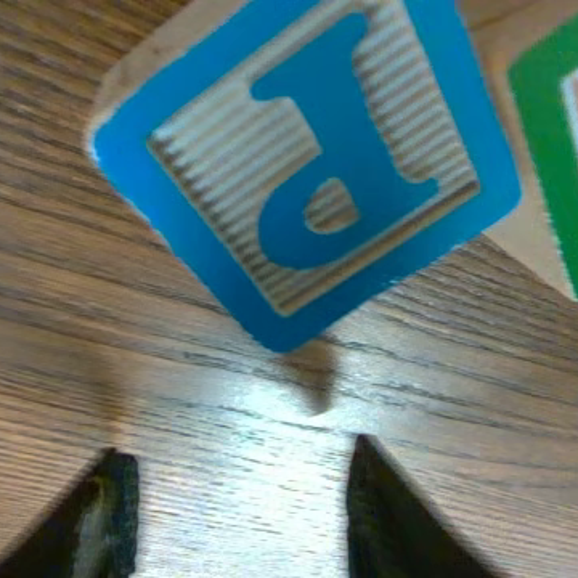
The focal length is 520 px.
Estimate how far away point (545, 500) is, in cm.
12.9
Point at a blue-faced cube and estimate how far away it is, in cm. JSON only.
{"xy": [299, 145], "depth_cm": 4.4}
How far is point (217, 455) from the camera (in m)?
0.11
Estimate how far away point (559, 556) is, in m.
0.14
